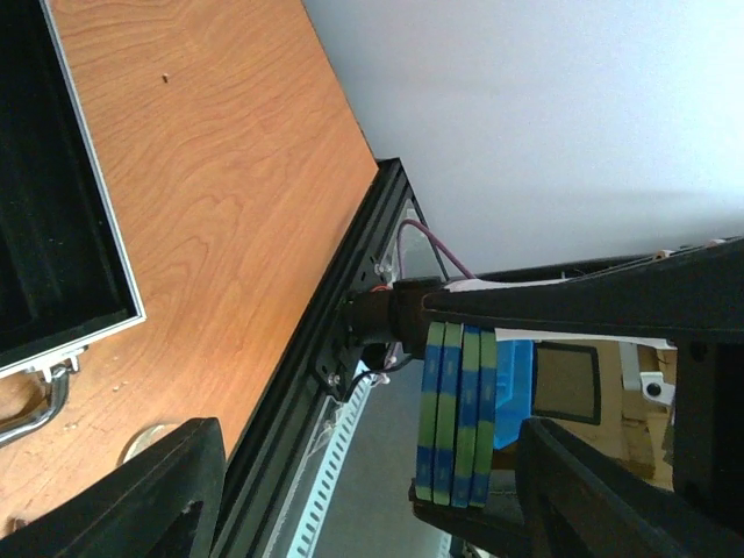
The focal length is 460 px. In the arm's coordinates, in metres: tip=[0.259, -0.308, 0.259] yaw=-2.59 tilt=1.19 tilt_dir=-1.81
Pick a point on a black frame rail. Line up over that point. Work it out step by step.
Black frame rail: at (305, 336)
Spot straight below the gripper: (371, 445)
Gap right in the picture ≈ 0.296 m, ignoring height (the point only appears left of the landing spot because of the viewpoint)
Gap up in the picture ≈ 0.083 m
Picture right, in the arm's axes = (cos(yaw), sin(yaw)) = (cos(-2.59), sin(-2.59)) = (-0.852, -0.524)
Picture up, in the arm's axes = (-sin(yaw), cos(yaw)) = (0.524, -0.852)
Move = gap right * picture right + gap up * picture up = 0.296 * (-0.852, -0.524) + 0.083 * (0.524, -0.852) = (-0.209, -0.226) m
Goal = tip + move = (0.259, -0.308) + (-0.209, -0.226) = (0.050, -0.534) m
Length of the move = sqrt((-0.209)^2 + (-0.226)^2) = 0.308 m
Lined up already (within 0.02 m)? 0.308 >= 0.02, so no
